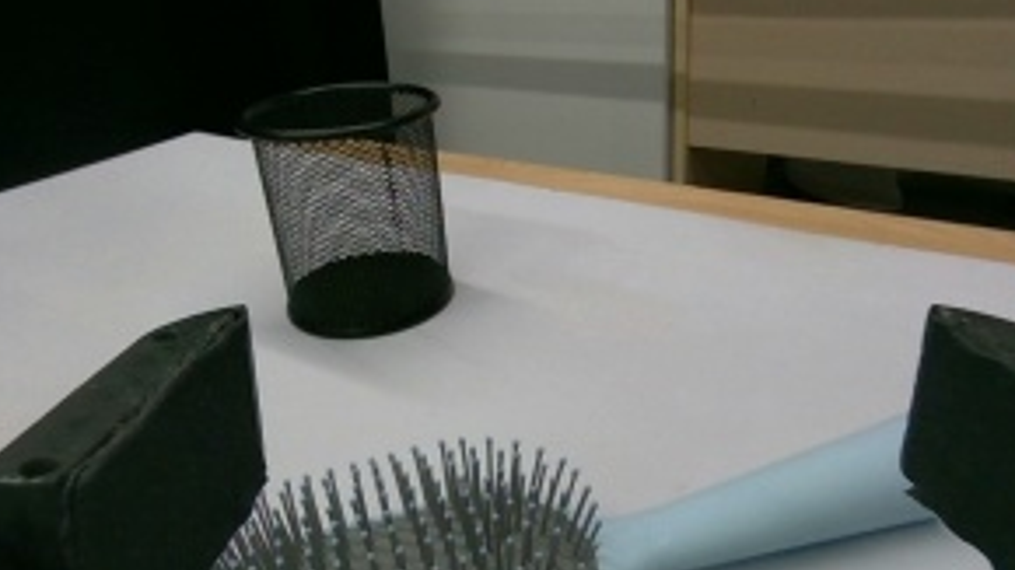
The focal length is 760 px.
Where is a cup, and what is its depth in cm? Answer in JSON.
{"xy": [344, 134], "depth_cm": 30.2}
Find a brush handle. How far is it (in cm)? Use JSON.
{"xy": [824, 494], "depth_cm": 21.0}
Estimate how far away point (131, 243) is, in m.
0.478
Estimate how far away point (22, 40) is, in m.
0.930
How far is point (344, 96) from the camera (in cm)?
37.5
